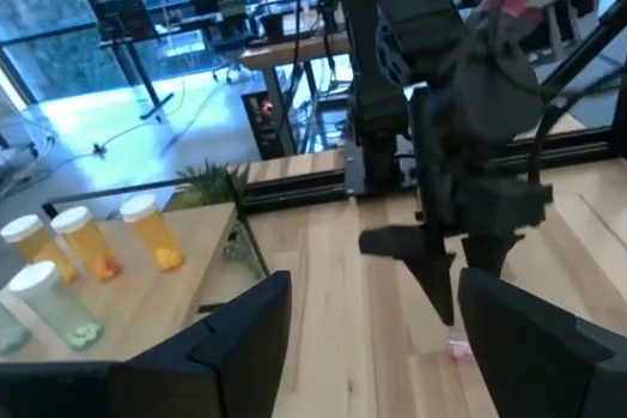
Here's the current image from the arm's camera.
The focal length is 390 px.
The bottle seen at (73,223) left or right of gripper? Left
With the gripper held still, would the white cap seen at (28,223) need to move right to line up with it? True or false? True
